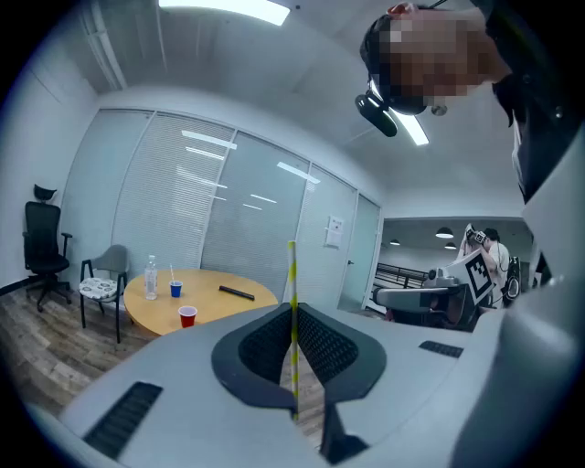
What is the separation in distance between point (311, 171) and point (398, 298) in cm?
202.7

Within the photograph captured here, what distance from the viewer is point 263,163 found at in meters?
1.581

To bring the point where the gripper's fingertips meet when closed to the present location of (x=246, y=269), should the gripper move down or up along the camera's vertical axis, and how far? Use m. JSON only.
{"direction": "down", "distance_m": 0.341}

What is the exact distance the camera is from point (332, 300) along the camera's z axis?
7.306 feet

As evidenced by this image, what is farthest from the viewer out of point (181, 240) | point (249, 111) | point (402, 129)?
point (402, 129)

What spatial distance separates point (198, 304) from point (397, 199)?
12.127ft

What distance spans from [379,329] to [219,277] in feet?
4.375

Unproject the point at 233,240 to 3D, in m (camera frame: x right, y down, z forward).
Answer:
(-0.661, 0.058, 1.479)

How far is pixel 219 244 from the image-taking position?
141.3cm

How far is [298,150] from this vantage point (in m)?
1.800

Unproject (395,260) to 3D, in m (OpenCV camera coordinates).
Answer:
(5.132, 1.219, 5.947)

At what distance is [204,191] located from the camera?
1.306 metres

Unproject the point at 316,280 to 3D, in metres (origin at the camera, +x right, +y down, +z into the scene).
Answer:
(0.368, 0.680, 2.040)

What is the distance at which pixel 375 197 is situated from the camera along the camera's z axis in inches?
105.34

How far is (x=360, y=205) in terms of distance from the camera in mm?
2463

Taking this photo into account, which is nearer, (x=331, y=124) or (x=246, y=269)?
(x=246, y=269)

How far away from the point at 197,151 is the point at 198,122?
40.1 centimetres

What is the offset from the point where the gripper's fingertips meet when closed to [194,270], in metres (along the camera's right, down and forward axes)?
(-0.943, 0.274, 1.026)

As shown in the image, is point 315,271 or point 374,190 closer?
point 315,271

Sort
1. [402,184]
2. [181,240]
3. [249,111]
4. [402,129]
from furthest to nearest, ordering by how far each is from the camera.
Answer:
1. [402,184]
2. [402,129]
3. [249,111]
4. [181,240]

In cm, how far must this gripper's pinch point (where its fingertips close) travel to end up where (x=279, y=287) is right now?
178.0

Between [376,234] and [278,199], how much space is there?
2.309m

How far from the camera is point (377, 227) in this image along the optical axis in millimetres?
2778

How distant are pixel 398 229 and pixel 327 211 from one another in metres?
6.252

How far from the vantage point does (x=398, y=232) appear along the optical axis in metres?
6.011

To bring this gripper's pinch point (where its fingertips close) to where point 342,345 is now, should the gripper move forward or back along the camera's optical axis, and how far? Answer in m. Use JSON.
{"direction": "back", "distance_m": 0.046}

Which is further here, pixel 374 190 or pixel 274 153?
pixel 374 190
